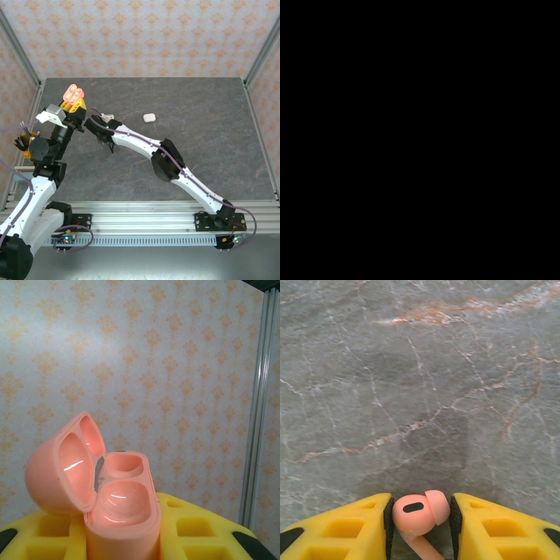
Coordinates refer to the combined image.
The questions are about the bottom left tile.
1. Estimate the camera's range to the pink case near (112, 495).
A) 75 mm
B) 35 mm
A
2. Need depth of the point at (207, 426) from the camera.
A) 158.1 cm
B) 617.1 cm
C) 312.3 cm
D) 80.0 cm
D
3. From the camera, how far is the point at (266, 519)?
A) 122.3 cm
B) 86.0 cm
B
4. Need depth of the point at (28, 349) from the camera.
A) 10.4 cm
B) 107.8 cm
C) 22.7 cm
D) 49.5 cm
D
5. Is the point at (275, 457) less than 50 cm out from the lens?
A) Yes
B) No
B
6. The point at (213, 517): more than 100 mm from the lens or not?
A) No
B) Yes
A
